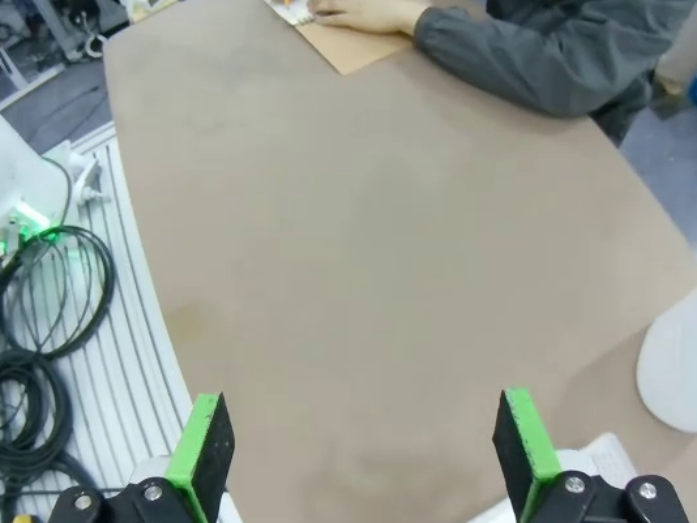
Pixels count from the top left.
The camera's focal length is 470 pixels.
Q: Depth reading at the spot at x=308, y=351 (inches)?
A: roughly 18.5in
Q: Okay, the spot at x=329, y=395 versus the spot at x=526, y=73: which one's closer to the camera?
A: the spot at x=329, y=395
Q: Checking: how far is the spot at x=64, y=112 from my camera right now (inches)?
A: roughly 75.3in
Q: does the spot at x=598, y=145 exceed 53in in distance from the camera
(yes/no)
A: no
